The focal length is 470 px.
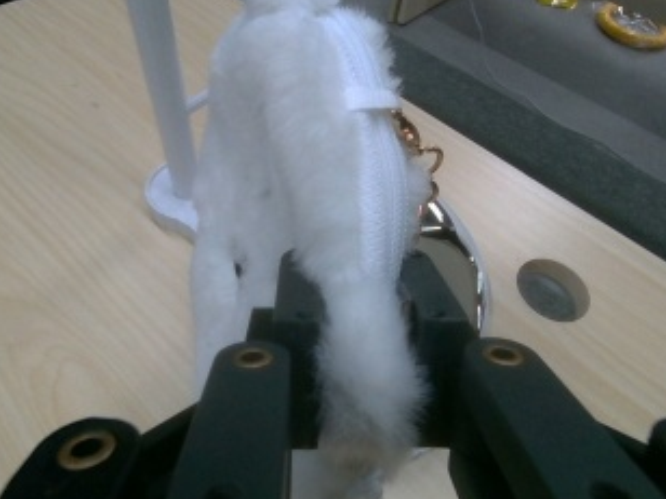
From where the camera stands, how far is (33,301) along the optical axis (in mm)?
276

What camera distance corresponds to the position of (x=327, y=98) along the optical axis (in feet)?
0.292

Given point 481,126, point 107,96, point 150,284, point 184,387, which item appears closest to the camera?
point 184,387

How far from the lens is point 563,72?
168.1 cm

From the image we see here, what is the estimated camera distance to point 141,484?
5.9 centimetres

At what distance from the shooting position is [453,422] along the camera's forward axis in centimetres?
7.9

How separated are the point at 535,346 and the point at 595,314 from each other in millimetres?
54

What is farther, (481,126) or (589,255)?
(481,126)

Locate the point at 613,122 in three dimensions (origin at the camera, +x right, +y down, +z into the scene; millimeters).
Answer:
(895, -409, 1547)

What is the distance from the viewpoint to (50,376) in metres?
0.252

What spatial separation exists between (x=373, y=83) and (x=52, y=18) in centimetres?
49.2

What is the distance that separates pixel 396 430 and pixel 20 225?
1.052 feet

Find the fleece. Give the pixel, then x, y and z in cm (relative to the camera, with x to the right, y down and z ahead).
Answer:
(305, 197), at (-0.5, -1.0, 9.3)

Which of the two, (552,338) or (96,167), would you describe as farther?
(96,167)

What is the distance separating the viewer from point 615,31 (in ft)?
5.994

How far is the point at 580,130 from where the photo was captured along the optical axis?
1506mm

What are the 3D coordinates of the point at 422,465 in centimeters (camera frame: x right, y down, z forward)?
(4.7, 11.4, 25.0)

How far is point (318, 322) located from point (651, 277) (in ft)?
1.136
